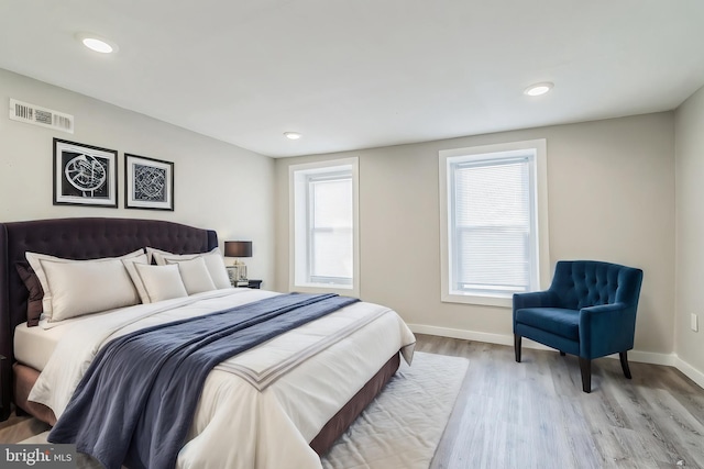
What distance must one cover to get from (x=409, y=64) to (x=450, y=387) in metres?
2.43

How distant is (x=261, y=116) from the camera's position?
332 cm

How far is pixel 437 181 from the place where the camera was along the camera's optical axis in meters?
4.07

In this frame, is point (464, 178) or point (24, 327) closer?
point (24, 327)

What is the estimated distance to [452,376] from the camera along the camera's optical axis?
2.88 meters

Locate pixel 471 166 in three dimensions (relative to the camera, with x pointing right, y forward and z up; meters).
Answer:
(1.44, 4.07, 0.82)

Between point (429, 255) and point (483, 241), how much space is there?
0.65 metres

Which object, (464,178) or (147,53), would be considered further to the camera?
(464,178)

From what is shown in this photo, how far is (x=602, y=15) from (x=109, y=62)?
118 inches

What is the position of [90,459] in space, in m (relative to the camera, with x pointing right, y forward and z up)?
(-1.39, 1.79, -1.20)

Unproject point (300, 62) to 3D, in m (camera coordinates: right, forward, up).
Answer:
(-0.35, 2.29, 1.17)

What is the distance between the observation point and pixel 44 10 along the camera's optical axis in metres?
1.76

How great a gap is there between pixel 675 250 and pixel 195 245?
4722 millimetres

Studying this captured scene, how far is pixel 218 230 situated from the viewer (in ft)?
13.5

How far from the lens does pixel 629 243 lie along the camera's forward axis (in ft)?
10.7

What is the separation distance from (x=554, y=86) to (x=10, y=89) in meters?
4.03

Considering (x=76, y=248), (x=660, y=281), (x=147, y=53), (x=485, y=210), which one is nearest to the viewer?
(x=147, y=53)

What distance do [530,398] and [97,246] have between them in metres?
3.63

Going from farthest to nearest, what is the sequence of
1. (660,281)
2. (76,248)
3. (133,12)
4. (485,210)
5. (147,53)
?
(485,210) > (660,281) > (76,248) > (147,53) > (133,12)

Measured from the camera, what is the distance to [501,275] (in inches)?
154

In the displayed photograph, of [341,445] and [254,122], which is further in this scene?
[254,122]

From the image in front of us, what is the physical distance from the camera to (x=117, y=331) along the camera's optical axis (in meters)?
1.98

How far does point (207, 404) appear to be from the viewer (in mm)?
1453
